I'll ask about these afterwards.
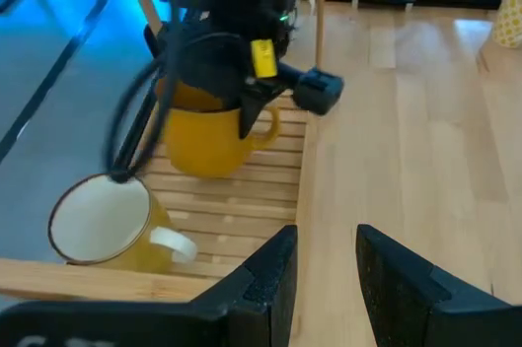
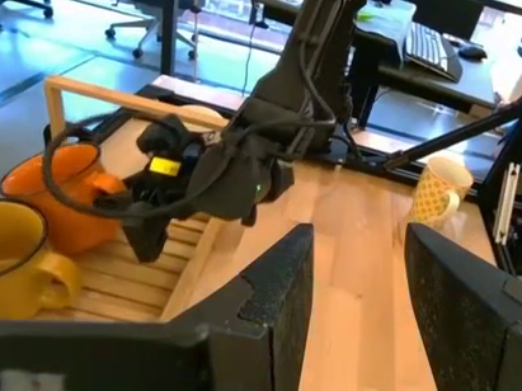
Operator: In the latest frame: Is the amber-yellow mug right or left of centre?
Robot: left
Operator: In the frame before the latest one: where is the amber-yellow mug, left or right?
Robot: left
